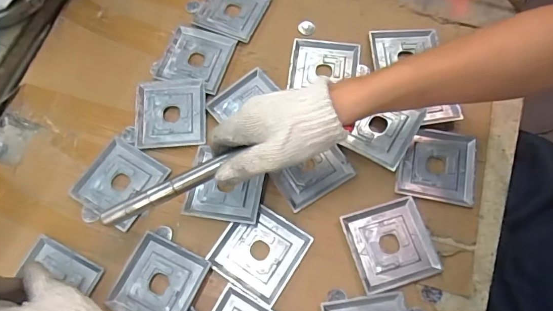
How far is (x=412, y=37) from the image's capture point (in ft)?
1.715

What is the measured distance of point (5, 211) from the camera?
466mm

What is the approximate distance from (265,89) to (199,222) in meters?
0.189

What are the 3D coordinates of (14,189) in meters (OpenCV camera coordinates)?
(-0.320, 0.042, 0.475)

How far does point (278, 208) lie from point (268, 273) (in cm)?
7.4

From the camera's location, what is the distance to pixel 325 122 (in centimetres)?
34.4

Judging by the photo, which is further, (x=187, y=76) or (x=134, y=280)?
(x=187, y=76)

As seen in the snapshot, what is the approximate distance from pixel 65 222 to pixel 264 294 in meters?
0.250

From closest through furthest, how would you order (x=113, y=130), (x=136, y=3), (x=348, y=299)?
(x=348, y=299) → (x=113, y=130) → (x=136, y=3)

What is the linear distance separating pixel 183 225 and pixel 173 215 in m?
0.016

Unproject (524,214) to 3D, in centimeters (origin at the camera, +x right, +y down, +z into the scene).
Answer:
(30.1, 7.2, 47.0)

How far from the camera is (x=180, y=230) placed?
45.5 cm

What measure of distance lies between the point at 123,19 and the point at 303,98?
357 mm

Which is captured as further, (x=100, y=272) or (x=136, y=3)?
(x=136, y=3)

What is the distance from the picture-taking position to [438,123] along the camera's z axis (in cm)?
47.7

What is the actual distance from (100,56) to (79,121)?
0.101 metres

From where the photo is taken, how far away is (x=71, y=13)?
568 mm

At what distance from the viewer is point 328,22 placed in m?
0.543

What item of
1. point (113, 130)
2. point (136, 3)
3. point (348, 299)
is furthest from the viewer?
point (136, 3)

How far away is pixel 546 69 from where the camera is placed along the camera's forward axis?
0.349 meters

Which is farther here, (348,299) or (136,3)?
(136,3)

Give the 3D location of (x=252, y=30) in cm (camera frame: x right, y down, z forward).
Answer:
(-3.4, -17.2, 54.0)

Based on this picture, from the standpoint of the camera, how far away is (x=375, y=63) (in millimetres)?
509
